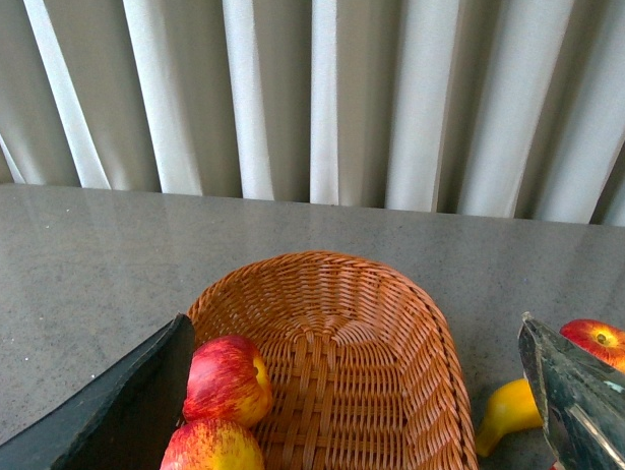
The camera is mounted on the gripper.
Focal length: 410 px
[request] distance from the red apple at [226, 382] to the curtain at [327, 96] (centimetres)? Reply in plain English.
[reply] A straight line from the red apple at [226, 382] to the curtain at [327, 96] would be 43.6 cm long.
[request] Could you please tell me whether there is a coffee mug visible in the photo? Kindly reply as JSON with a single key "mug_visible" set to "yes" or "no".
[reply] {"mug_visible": "no"}
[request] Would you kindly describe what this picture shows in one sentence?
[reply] A brown wicker basket with red and yellow fruit at its left side sits on a grey surface between two dark gripper fingers, with more fruit to the right and a pale pleated curtain behind.
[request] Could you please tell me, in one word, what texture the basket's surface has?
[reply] Woven
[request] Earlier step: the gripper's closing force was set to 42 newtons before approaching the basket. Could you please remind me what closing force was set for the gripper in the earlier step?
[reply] 42 newtons
